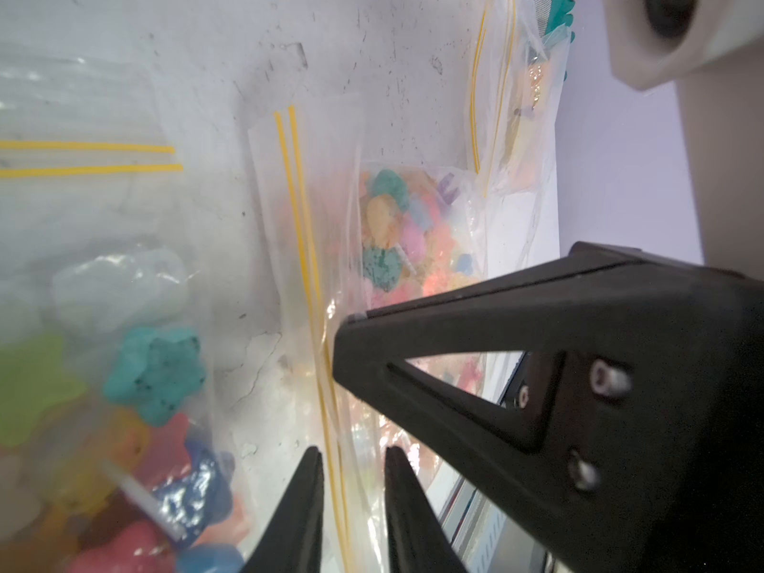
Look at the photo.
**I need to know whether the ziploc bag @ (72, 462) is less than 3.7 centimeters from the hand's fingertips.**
no

